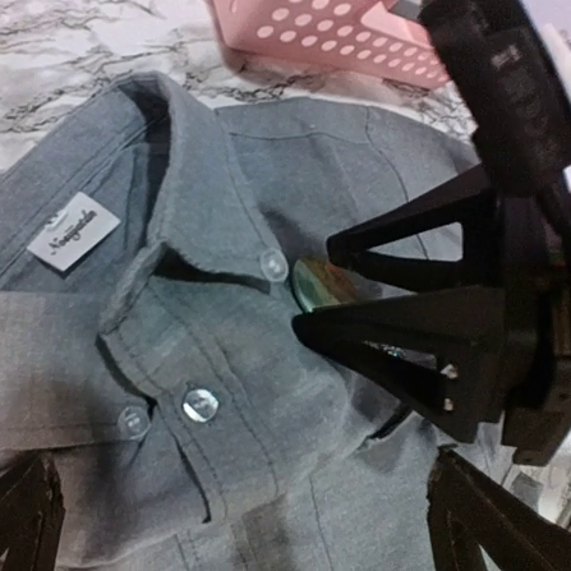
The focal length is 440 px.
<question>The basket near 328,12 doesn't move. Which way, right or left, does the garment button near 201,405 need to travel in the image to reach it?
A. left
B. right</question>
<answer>B.</answer>
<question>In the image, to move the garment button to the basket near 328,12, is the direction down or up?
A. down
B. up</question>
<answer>B.</answer>
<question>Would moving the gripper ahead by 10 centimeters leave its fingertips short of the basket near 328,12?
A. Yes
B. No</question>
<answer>A.</answer>
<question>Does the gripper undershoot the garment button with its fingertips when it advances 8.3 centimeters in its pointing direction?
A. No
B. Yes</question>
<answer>A.</answer>
